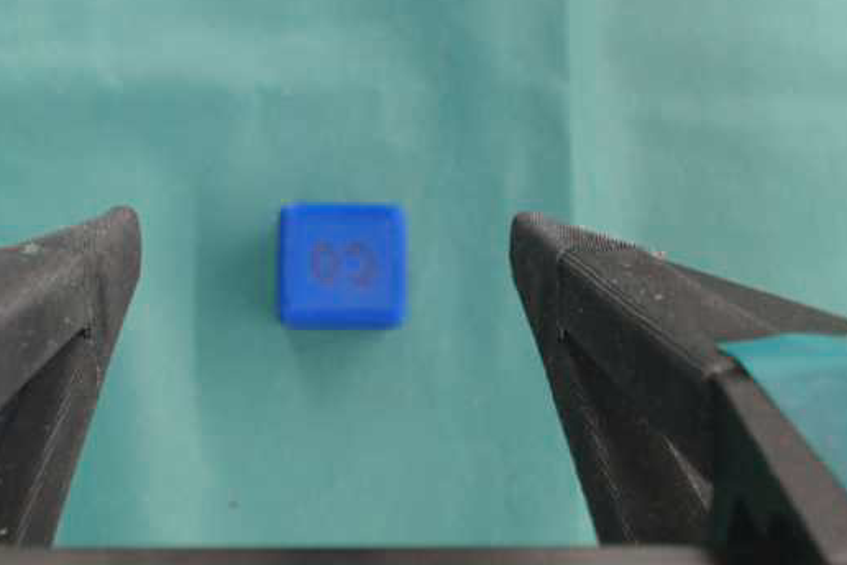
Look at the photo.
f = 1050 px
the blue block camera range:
31.5 cm
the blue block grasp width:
3.9 cm
